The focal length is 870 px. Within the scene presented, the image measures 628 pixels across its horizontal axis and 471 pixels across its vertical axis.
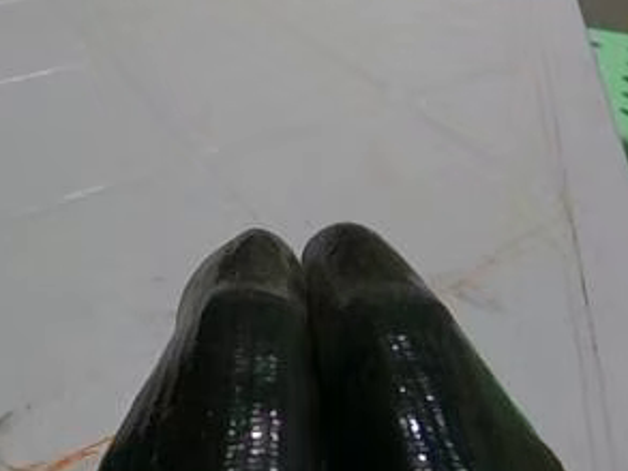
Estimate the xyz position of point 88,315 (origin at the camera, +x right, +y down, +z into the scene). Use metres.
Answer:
(-0.065, 0.023, 0.246)

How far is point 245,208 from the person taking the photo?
0.304m

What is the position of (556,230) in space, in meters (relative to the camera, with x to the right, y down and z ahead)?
(0.081, -0.002, 0.305)

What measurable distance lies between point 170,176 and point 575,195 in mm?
148

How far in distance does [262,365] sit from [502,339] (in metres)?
0.193

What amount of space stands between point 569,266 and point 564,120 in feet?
0.382

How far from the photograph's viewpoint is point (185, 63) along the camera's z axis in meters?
0.416

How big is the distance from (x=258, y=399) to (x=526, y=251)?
237 millimetres

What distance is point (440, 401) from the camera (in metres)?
0.068

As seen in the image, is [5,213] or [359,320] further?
[5,213]

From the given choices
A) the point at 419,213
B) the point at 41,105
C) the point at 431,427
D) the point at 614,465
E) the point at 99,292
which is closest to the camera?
the point at 431,427

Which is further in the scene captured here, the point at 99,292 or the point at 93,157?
the point at 93,157

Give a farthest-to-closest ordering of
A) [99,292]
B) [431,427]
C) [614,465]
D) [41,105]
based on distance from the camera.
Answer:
1. [41,105]
2. [99,292]
3. [614,465]
4. [431,427]

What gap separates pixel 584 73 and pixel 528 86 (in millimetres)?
35

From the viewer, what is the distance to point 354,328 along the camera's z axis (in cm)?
7.4

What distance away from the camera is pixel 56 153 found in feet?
1.082

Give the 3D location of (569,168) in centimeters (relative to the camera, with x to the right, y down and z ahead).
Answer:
(9.7, -2.6, 34.4)

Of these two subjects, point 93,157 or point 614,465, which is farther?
point 93,157

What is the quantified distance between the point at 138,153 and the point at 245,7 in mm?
189

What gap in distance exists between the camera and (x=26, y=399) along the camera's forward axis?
216mm

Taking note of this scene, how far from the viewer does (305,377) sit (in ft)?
0.237

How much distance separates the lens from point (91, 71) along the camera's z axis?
402 mm

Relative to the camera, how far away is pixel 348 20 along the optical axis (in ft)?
1.575
